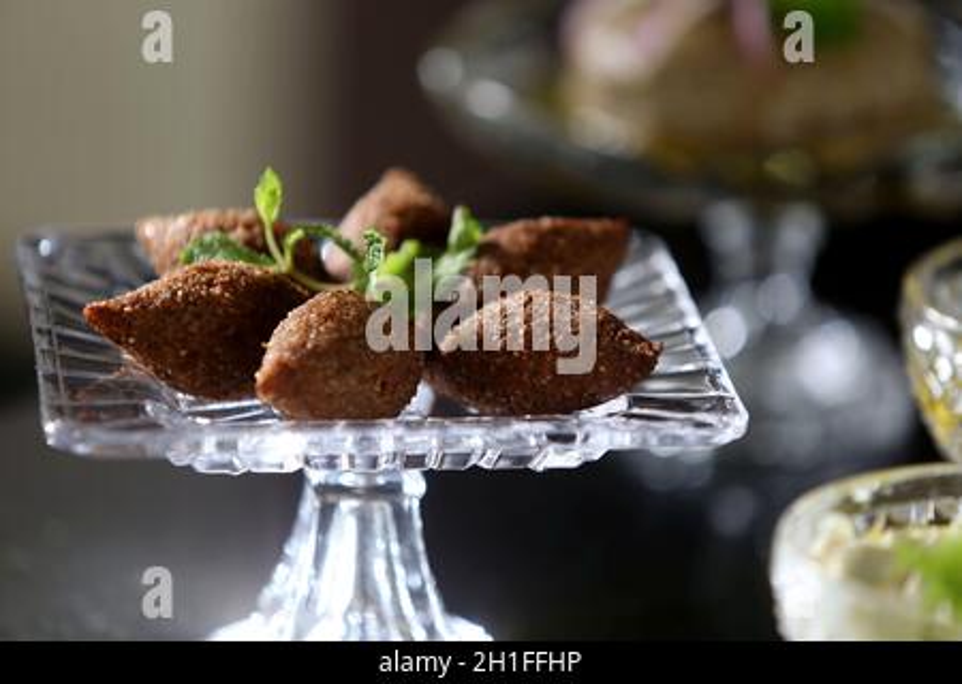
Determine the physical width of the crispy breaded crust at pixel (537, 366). roughly 36 mm
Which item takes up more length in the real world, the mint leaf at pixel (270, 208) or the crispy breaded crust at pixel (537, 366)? the crispy breaded crust
